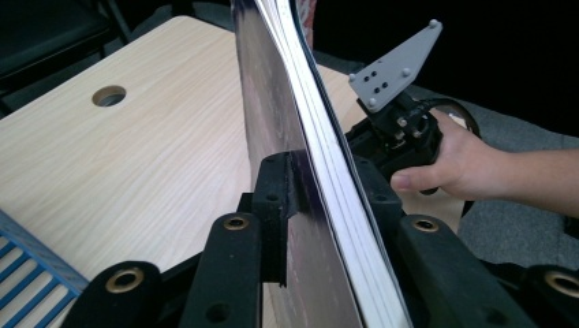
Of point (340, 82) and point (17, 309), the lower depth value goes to point (17, 309).
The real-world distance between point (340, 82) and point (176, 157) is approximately 28.0 cm.
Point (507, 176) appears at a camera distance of 26.7 cm.
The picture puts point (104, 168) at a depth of 37.3 cm.
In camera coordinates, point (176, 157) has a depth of 38.8 cm.
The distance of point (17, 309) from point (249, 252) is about 34.7 cm.
